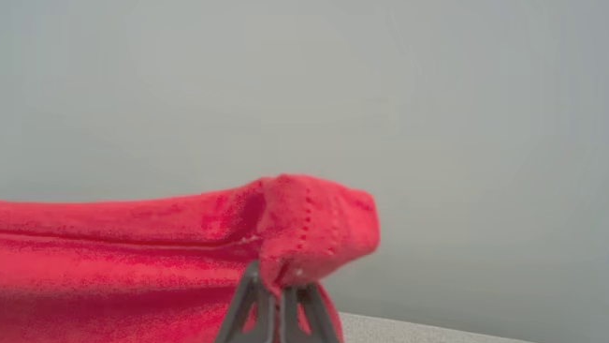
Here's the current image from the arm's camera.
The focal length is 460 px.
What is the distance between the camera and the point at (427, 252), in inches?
Approximately 24.2 in.

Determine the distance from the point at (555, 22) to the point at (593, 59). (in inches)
Approximately 2.0 in.

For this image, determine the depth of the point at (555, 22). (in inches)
Approximately 17.6 in.

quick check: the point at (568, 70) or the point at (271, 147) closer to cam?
The point at (568, 70).

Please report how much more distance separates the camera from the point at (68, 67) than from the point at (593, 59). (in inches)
Approximately 5.4 in.

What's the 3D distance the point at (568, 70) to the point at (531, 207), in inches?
Approximately 6.3 in.

